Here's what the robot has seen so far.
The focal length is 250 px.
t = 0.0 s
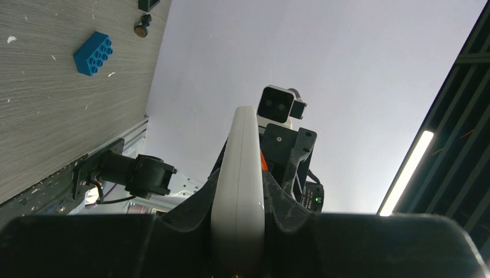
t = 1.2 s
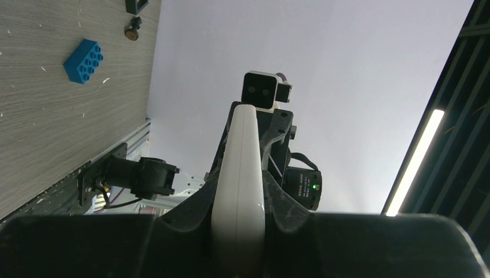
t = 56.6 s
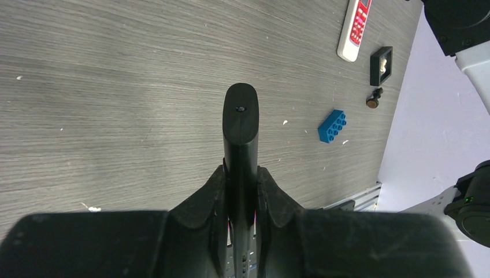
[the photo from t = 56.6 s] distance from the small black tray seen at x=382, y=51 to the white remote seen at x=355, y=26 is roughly 15.9 cm
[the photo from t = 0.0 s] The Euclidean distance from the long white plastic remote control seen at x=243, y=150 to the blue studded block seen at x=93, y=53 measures 35.8 cm.
